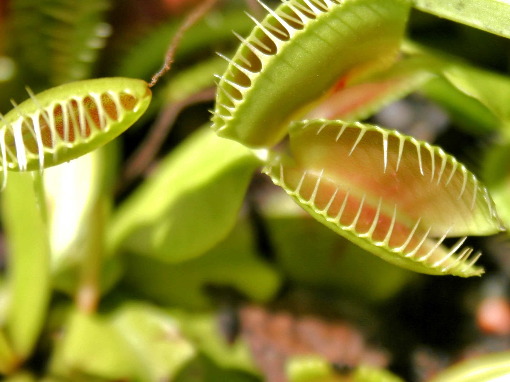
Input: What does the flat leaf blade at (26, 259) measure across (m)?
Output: about 0.005 meters
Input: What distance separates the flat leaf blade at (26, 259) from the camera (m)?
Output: about 0.113 meters
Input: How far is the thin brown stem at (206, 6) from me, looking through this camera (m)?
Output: about 0.111 meters
